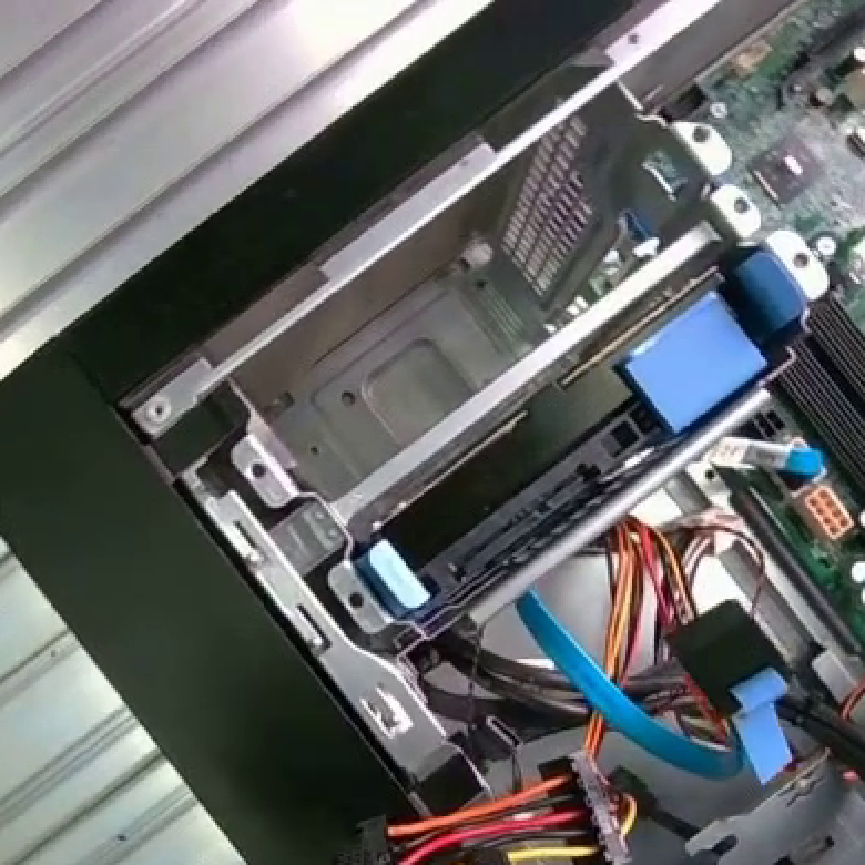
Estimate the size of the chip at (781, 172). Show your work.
Real size: about 2.2 cm
Edge pixels: (764, 186), (810, 151)
Size in pixels = sqrt((810 - 764)^2 + (186 - 151)^2) = 58 px
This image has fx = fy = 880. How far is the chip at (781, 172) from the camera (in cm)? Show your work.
Distance from the camera = focal length * real size / size in pixels = 880 * 2.2 / 58 = 33.4 cm
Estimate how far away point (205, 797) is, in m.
0.18
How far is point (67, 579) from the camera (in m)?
0.18
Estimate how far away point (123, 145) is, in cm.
36.0
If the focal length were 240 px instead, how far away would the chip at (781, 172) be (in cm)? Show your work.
Distance from the camera = focal length * real size / size in pixels = 240 * 2.2 / 58 = 9.1 cm
